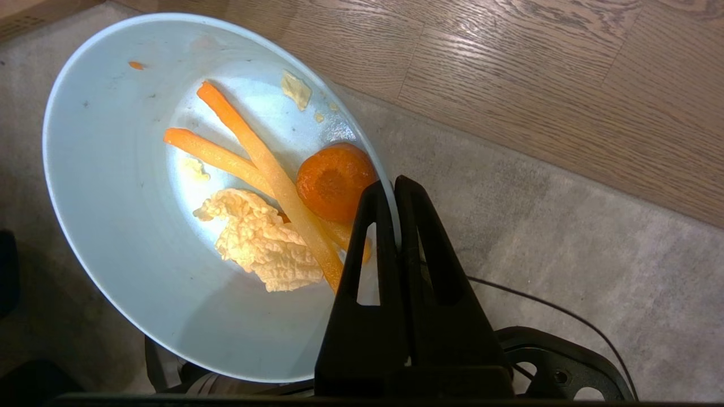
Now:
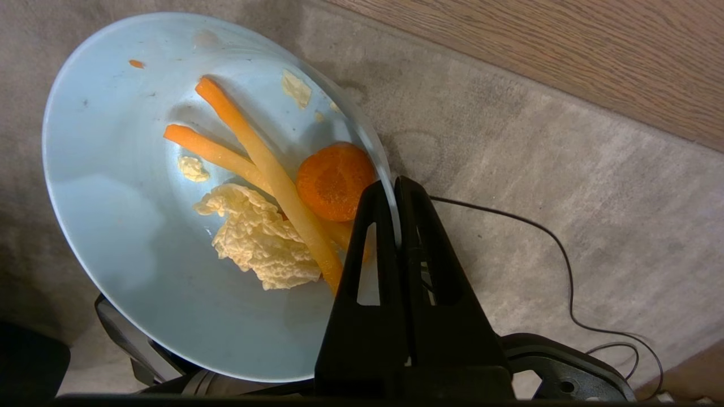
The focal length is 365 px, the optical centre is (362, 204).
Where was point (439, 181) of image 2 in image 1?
[472, 258]
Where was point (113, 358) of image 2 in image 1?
out of view
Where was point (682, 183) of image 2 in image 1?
out of view
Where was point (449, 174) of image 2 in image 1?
[481, 252]
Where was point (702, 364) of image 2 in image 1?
out of view
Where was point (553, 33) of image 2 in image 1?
[566, 125]
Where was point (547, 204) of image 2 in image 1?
[589, 295]
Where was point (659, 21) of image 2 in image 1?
[665, 118]
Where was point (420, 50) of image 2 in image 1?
[450, 136]
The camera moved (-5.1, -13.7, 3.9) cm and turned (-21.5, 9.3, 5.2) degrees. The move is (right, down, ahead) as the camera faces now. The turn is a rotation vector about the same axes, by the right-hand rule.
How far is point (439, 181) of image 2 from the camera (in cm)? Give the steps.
Same point in image 1: (472, 258)
Lens distortion: small
Corrected for the turn = (472, 258) rotated by (21.5, -9.3, -5.2) degrees = (409, 112)
Shift in y = 112 - 181 = -69 px
Pixels from centre = 112 - 204 = -92 px
Depth = (focal length * move down - pixels from centre * move ahead) / shift = (365 * (-13.7) - (-92) * 3.9) / (-69) = (-5000.5 - (-358.8)) / (-69) = -4641.7 / (-69) = 67.3 cm
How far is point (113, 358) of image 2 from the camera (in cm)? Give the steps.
Same point in image 1: out of view, so can't triangulate
Estimated depth ≈ 101.8 cm
